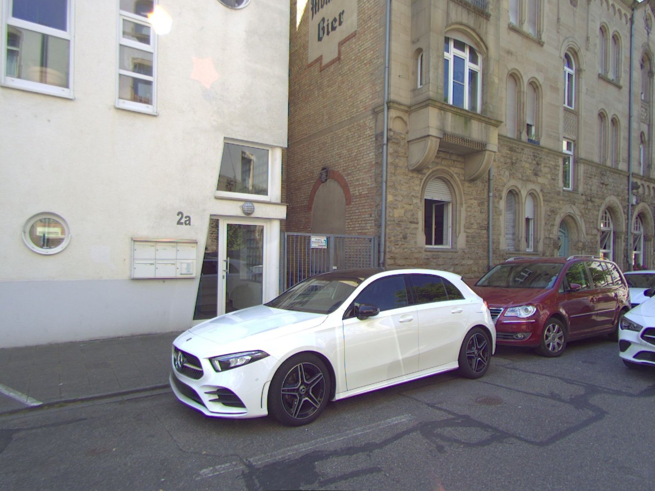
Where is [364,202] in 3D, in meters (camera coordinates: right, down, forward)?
(1.04, -1.18, 11.45)

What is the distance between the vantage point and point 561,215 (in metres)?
16.7

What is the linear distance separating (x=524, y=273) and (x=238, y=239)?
6.69 metres

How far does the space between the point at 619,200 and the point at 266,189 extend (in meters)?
18.2

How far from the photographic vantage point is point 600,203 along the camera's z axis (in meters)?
18.2

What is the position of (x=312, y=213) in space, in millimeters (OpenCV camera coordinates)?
(-505, -1027, 13607)

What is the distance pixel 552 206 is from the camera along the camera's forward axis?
51.8 feet

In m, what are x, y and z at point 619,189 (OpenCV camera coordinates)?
(13.54, -2.51, 19.28)

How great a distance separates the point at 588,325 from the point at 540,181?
9.24 metres

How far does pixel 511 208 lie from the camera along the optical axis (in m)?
14.5

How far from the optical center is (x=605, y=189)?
18.4 m

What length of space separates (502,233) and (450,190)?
3.04 m

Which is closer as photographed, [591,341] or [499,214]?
[591,341]

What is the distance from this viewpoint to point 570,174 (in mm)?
16995

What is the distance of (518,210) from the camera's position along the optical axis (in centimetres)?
1455

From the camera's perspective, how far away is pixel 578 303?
7.16 meters

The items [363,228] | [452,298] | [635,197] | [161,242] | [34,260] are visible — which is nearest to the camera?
[452,298]

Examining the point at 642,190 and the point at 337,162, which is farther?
the point at 642,190

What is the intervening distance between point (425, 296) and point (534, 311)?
101 inches

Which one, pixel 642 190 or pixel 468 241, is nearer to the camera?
pixel 468 241

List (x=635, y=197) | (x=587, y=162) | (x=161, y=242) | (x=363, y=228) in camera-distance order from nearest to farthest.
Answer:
(x=161, y=242) < (x=363, y=228) < (x=587, y=162) < (x=635, y=197)

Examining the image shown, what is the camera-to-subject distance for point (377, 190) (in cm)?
1102

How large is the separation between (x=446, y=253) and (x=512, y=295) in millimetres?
5660
